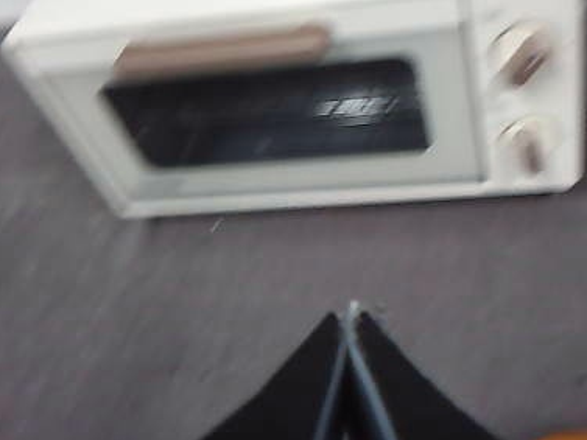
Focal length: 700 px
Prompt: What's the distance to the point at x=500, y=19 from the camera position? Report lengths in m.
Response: 0.388

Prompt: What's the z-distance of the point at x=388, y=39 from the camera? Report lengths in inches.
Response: 16.3

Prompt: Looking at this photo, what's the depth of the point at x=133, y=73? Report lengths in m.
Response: 0.431

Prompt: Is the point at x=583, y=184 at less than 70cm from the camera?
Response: Yep.

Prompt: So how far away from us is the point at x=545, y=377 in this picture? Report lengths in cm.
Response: 42.8

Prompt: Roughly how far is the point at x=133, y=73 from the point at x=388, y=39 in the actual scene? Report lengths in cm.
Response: 15.5

